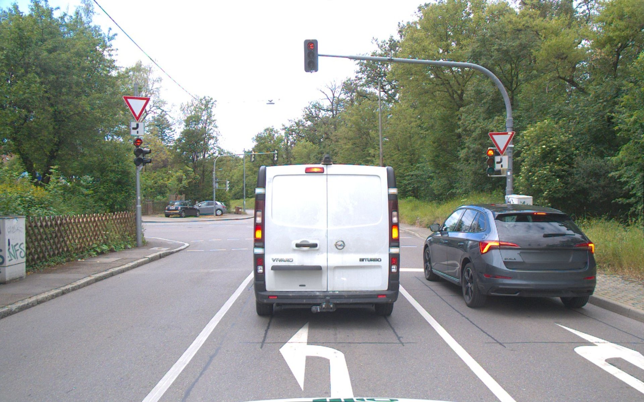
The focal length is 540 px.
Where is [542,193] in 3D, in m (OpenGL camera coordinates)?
(8.40, 0.17, -21.17)

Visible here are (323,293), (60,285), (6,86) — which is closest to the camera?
(323,293)

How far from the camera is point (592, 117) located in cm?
2003

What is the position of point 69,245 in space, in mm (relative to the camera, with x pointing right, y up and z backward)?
(-6029, -1055, -12652)

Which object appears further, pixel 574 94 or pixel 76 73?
pixel 574 94

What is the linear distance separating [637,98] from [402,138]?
92.3 feet

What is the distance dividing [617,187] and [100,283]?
17870 millimetres

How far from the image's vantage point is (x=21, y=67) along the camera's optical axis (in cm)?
1064

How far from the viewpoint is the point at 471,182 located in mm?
30667

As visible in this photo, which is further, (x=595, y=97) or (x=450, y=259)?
(x=595, y=97)

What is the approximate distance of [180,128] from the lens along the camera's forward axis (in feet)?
237

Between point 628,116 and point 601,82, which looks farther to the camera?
point 601,82

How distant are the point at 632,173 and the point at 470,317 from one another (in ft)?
40.2

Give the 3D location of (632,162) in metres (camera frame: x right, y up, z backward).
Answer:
(9.43, 1.02, -16.74)

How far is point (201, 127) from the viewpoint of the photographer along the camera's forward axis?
6942 centimetres

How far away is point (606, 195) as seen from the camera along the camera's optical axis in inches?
832

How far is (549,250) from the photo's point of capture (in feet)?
24.0

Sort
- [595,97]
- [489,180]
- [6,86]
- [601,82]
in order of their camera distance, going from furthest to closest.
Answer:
1. [489,180]
2. [601,82]
3. [595,97]
4. [6,86]

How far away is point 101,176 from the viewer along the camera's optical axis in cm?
1724

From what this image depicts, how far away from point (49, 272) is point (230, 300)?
5002 millimetres

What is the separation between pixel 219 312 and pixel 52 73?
40.0 ft

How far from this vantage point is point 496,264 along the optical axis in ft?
24.1

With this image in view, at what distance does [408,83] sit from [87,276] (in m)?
27.1
